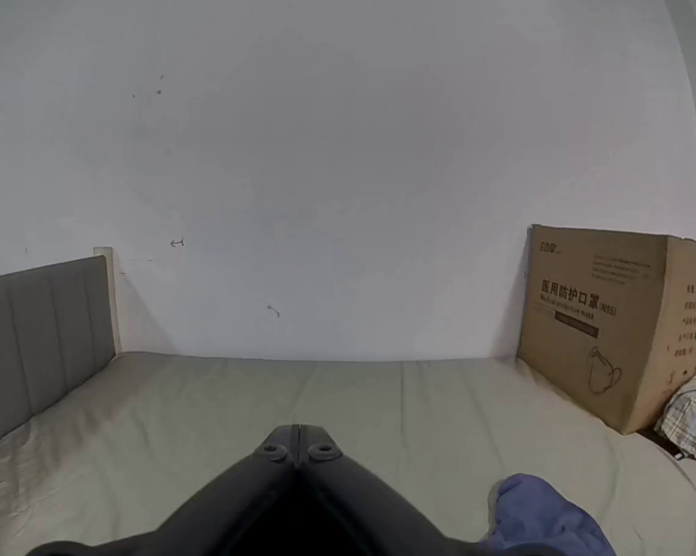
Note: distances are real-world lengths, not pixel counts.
Report the point-to-point distance between pixel 594,178 and pixel 475,45. Answer: 70.8 cm
Report the point-to-point distance between pixel 539,135 and pixel 294,420. Answer: 128.1 cm
Report the point-to-point distance between pixel 544,445 and pixel 177,76. Answer: 153.4 cm
